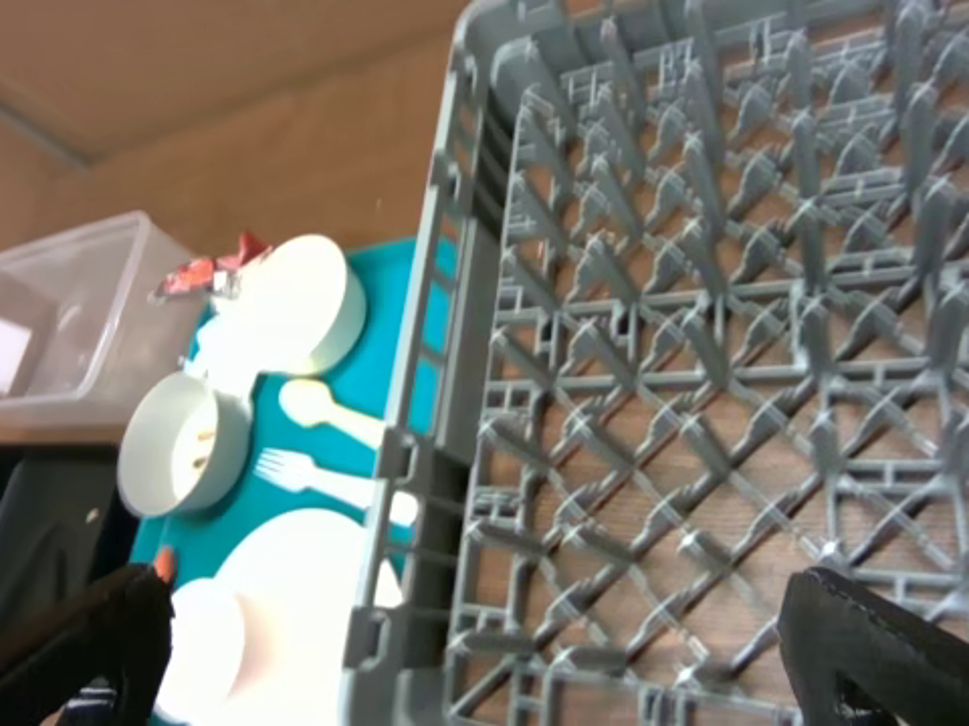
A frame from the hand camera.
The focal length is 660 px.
[INFO] fingertips to the plate at [289, 597] along approach axis: 27.7 centimeters
[INFO] gap fingertips the grey rack at [764, 303]: 33.6 centimeters
[INFO] the plate at [289, 597] offset left or right: 13.3 centimeters left
